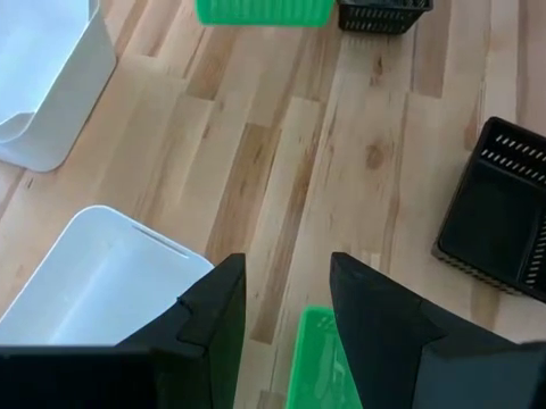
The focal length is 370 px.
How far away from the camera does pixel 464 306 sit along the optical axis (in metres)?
0.368

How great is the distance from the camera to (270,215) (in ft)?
1.290

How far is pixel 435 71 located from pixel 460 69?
0.031 meters

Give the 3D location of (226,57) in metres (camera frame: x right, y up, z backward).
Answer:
(-0.058, 0.184, -0.460)

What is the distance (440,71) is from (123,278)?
44.1 cm

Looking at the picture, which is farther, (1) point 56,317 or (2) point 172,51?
(2) point 172,51

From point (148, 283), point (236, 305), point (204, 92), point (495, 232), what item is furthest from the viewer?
point (204, 92)

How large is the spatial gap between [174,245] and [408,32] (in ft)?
1.328

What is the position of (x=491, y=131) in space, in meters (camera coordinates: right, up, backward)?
(0.226, 0.076, -0.387)

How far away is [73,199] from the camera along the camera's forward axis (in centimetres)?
39.2

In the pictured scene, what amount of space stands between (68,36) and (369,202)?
0.409m

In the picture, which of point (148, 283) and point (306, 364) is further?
point (148, 283)

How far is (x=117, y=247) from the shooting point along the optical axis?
366mm

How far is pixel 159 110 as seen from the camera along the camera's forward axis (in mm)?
432

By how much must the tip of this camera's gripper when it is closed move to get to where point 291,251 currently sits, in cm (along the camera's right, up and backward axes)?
(1.3, -2.9, -27.1)

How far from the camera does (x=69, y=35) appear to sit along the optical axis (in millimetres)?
438

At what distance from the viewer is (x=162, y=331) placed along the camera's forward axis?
0.060m

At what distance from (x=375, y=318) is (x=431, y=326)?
0.044 ft

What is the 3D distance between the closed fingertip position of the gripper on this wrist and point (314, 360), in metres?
0.261

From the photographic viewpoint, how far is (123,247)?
0.367 meters

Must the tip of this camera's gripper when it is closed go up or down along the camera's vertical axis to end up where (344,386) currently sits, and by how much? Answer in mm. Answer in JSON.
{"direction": "down", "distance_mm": 146}

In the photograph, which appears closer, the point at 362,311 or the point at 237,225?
the point at 362,311

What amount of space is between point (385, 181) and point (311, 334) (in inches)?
7.29

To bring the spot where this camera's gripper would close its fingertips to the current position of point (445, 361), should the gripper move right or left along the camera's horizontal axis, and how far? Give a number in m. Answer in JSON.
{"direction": "right", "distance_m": 0.019}

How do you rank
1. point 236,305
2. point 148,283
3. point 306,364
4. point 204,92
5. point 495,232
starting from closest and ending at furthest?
point 236,305, point 306,364, point 148,283, point 495,232, point 204,92

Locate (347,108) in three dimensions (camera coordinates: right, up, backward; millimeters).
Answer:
(87, 114, -440)

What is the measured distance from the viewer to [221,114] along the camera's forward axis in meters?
0.432
